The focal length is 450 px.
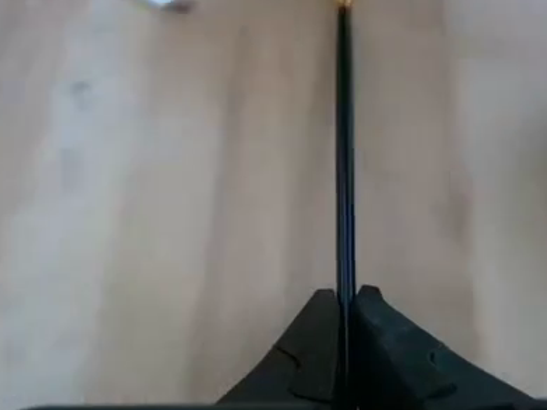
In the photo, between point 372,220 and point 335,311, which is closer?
point 335,311

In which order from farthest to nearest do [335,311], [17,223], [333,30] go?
1. [333,30]
2. [17,223]
3. [335,311]

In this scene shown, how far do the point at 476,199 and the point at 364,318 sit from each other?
5.0cm

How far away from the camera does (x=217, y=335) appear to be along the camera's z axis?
10.2 centimetres

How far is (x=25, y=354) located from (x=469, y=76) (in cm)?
13.2

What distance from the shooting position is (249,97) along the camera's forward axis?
0.12 metres

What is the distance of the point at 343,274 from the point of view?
10.5cm

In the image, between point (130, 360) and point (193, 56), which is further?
point (193, 56)

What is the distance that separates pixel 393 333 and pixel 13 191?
0.310 feet

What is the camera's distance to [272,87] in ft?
0.41

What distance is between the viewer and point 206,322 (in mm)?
103

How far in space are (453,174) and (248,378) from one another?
0.263 feet

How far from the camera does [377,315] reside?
0.09m

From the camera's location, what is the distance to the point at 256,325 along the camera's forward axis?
0.10m

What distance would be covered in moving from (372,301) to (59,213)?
0.08 metres

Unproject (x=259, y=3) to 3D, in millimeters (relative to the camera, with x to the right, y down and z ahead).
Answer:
(-4, -58, 133)

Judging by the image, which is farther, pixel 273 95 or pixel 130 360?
pixel 273 95

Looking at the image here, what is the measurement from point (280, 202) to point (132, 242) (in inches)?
1.44

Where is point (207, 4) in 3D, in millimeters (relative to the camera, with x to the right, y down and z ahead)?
(-19, -57, 132)

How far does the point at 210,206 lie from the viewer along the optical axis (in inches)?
4.41

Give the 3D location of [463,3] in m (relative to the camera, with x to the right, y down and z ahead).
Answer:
(0.057, -0.060, 0.135)

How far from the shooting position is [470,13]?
0.13 metres

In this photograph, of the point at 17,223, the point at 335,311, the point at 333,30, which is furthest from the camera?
the point at 333,30
